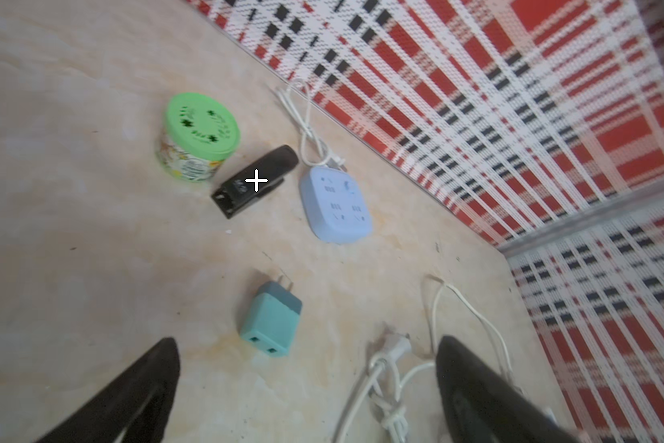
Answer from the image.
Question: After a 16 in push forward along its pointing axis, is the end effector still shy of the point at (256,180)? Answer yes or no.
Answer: no

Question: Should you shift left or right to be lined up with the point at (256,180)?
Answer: left

